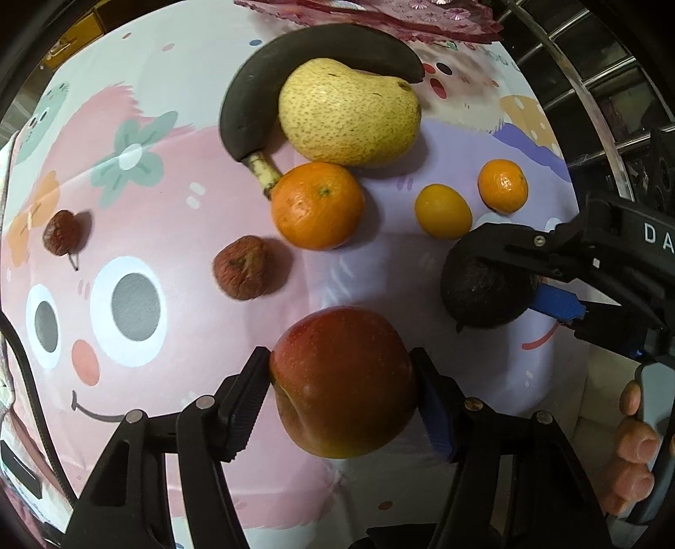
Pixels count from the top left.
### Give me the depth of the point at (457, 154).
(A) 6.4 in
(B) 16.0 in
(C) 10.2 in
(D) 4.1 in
A

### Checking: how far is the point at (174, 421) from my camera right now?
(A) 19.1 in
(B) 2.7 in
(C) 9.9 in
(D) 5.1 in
B

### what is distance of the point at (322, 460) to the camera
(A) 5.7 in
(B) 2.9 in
A

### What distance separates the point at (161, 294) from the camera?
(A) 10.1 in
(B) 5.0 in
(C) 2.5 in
B

